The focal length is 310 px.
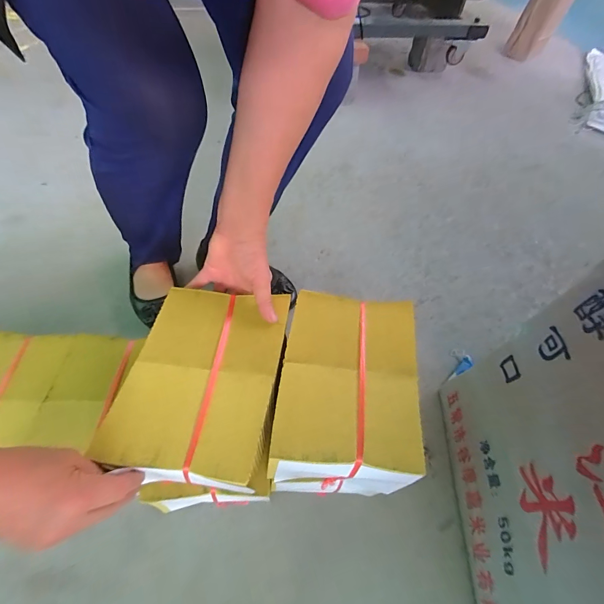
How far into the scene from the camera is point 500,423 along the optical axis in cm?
44.0

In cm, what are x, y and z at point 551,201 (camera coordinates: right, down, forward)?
(75.6, -30.5, 94.9)

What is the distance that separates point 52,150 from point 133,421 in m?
0.974

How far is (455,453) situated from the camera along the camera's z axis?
0.526 meters

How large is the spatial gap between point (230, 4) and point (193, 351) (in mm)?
398

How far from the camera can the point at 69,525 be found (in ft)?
0.831

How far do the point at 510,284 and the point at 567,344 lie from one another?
1.540 ft

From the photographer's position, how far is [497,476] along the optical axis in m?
0.419

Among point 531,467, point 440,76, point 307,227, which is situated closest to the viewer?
point 531,467

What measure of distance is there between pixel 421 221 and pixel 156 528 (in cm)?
88.1

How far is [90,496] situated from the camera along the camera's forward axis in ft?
0.882

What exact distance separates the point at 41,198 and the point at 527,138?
159.1 centimetres

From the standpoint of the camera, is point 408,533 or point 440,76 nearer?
point 408,533

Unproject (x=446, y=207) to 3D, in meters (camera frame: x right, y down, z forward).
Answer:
(0.422, -0.277, 0.916)

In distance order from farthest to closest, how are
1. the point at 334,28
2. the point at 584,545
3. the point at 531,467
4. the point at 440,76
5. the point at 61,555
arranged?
the point at 440,76, the point at 61,555, the point at 531,467, the point at 584,545, the point at 334,28

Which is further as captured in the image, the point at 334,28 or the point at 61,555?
the point at 61,555

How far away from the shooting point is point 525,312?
0.728 metres

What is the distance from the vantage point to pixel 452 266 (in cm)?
79.7

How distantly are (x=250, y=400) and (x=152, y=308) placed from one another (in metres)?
0.370

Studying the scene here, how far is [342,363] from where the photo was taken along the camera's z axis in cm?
37.7

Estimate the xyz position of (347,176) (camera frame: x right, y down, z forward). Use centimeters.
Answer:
(14.0, -38.5, 96.1)

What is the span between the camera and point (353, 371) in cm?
37.2

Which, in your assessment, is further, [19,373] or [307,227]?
[307,227]
